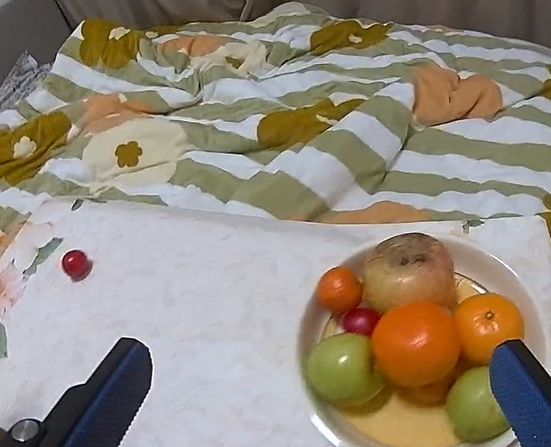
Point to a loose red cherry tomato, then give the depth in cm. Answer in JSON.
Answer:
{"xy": [75, 265], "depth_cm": 41.4}

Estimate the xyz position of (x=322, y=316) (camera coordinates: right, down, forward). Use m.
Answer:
(0.038, 0.076, 0.320)

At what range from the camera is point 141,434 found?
29.4 cm

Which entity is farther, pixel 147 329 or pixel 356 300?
pixel 147 329

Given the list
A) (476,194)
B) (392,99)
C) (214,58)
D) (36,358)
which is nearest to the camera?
(36,358)

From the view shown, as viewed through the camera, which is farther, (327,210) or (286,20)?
(286,20)

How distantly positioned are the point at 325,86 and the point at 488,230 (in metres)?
0.64

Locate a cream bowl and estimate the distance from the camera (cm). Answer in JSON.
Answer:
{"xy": [499, 279], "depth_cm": 29.5}

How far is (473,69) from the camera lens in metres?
0.87

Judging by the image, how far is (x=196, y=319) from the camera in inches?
14.23

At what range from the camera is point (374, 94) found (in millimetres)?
782

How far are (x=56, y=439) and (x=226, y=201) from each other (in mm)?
650

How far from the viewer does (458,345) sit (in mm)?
226

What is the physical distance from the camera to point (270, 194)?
2.047 ft

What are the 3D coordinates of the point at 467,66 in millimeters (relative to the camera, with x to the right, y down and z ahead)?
(476, -404, 882)

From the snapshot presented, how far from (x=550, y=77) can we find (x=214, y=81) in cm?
85.2

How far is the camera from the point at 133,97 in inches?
39.19

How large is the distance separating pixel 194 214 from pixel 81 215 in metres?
0.17

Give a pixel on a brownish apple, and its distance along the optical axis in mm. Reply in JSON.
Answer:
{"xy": [409, 271], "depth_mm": 272}

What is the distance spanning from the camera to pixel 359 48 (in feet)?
3.34
